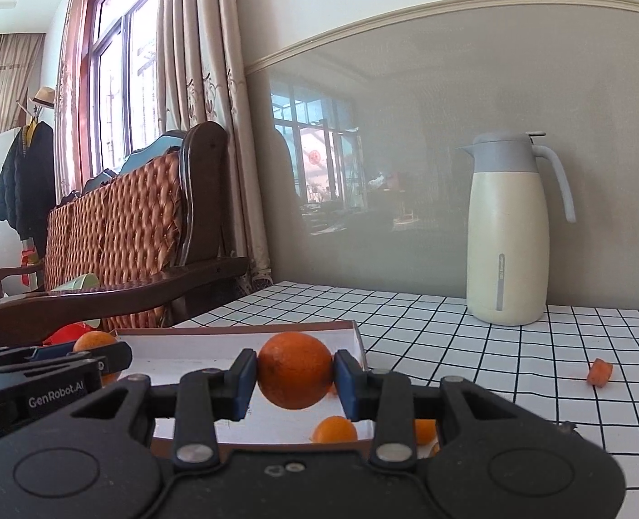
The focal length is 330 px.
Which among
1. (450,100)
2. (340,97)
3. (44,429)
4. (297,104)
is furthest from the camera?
(297,104)

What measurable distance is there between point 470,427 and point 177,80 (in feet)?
3.285

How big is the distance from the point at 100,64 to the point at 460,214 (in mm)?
2239

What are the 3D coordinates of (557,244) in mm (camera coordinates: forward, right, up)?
(472, 404, 31)

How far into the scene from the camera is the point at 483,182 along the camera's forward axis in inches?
16.70

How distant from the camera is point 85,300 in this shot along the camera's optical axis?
0.453 m

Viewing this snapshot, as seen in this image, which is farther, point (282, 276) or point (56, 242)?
point (56, 242)

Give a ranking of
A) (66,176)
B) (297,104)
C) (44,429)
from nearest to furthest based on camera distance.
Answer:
(44,429) → (297,104) → (66,176)

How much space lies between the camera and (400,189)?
0.624 m

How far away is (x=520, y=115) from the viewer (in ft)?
1.535

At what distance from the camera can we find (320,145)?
70.2 centimetres

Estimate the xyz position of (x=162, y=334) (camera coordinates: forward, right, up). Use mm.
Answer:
(403, -205, -97)

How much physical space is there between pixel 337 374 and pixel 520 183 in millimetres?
403

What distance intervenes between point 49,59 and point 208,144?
3.197 metres

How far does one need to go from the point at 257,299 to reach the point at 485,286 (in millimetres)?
425

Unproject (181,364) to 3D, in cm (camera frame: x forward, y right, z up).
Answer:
(39.4, -17.5, -13.4)

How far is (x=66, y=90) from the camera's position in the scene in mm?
1430

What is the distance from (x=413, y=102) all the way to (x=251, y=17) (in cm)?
54.1

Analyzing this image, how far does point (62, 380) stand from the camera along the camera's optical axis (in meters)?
0.107

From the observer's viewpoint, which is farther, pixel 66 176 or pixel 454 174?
pixel 66 176

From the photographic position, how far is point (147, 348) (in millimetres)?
404

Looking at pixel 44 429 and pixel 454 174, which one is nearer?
pixel 44 429

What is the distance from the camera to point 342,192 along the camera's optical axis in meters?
0.694
